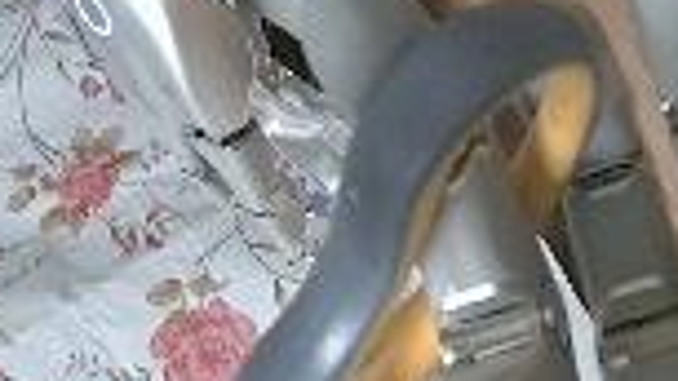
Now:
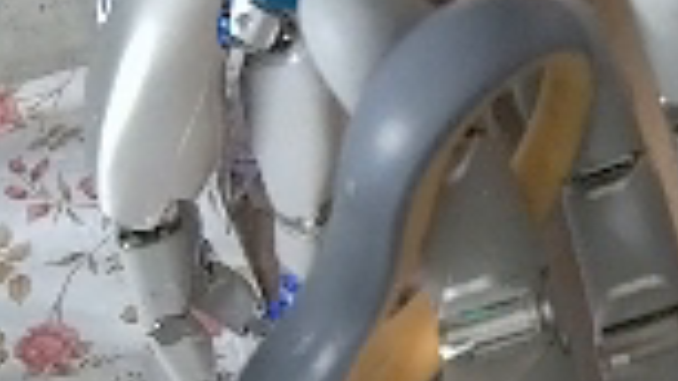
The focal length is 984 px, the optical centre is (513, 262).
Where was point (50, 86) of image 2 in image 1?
out of view
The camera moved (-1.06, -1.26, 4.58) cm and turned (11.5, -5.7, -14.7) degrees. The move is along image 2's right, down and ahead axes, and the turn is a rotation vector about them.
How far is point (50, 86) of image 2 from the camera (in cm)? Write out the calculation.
Match in image 1: out of view, so can't triangulate
Estimated depth: about 98.4 cm
